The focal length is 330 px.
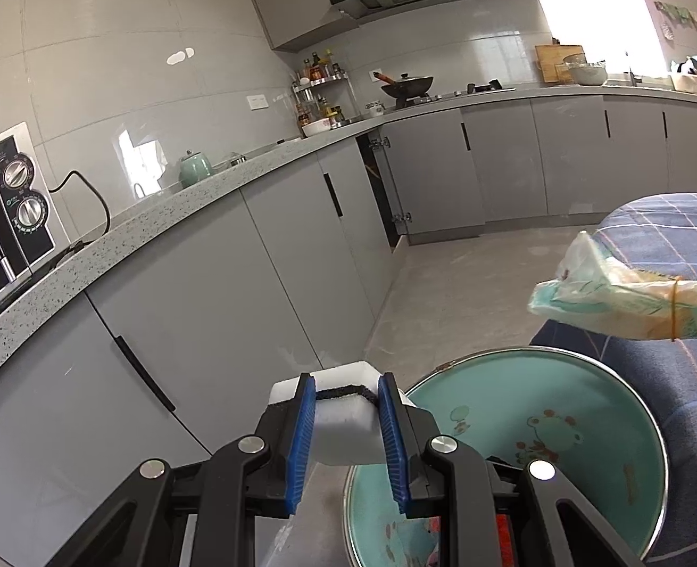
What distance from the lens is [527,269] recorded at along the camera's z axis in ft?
4.459

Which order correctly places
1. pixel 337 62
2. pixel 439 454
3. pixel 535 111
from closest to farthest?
pixel 439 454
pixel 535 111
pixel 337 62

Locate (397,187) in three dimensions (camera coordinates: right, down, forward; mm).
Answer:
(275, -537, 1773)

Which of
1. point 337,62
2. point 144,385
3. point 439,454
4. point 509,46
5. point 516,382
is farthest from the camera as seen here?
point 337,62

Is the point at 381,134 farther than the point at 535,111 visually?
Yes

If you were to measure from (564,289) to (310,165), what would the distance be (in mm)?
873

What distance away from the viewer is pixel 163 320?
45.3cm

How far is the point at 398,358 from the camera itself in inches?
45.22

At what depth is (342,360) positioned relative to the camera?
99.1 cm

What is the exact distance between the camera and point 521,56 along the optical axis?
1536 millimetres

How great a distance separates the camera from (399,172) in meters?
1.722

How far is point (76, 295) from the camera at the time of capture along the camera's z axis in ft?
1.053

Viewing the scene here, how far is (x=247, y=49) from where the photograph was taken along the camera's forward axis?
150.8 centimetres

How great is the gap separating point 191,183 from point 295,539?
3.971 ft

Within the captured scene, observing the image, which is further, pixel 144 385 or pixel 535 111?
pixel 535 111

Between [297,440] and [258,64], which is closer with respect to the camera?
[297,440]

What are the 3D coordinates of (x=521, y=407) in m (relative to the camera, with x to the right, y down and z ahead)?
(0.160, 0.112, 0.257)

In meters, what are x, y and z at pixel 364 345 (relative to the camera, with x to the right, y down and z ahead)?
(0.056, 0.222, 1.160)

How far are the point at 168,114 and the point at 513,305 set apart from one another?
1.598m

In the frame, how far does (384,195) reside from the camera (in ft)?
6.012

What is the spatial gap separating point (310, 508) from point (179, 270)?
2.150ft

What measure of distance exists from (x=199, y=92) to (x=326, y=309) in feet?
3.854

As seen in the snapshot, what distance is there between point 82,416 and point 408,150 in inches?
68.65
